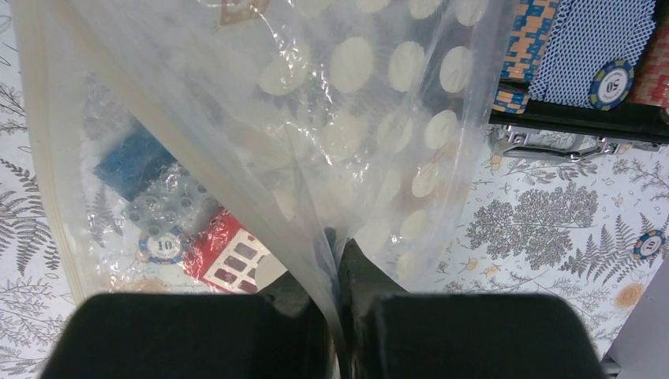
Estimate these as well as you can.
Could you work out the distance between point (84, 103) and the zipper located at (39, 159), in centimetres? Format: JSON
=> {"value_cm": 5.4}
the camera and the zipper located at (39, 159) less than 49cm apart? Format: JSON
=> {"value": true}
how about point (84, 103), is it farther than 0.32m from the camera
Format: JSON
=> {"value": false}
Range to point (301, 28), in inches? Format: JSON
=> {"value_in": 9.2}
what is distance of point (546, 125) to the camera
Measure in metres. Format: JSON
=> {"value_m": 0.273}
